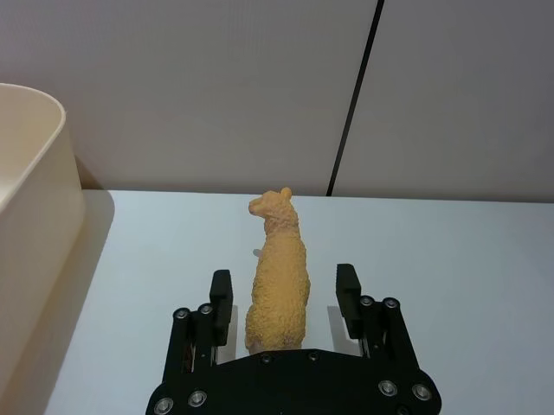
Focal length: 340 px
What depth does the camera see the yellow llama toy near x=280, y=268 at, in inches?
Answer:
7in
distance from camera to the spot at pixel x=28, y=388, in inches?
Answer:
7in
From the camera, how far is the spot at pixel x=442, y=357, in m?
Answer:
0.21m
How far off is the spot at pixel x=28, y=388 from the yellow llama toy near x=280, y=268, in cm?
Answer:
14cm
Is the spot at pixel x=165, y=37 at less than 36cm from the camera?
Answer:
Yes
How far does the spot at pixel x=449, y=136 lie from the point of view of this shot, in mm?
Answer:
289mm
